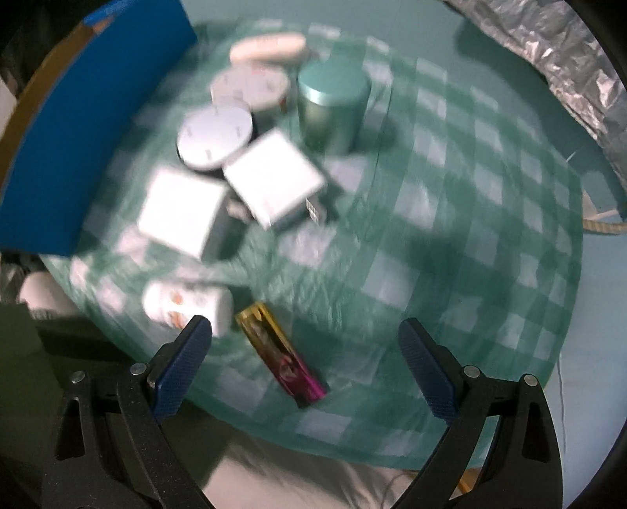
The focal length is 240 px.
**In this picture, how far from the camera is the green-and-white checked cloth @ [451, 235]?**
The camera is 15.9 cm from the green-and-white checked cloth @ [451, 235].

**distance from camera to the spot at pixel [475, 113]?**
It's roughly 16.6 cm from the lens.

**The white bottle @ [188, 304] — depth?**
About 13.4 cm from the camera.

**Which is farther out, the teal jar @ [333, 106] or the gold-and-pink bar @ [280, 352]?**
My answer is the gold-and-pink bar.

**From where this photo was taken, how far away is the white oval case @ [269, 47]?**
Maybe 15.1 cm.

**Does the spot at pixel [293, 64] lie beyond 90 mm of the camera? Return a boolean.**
True

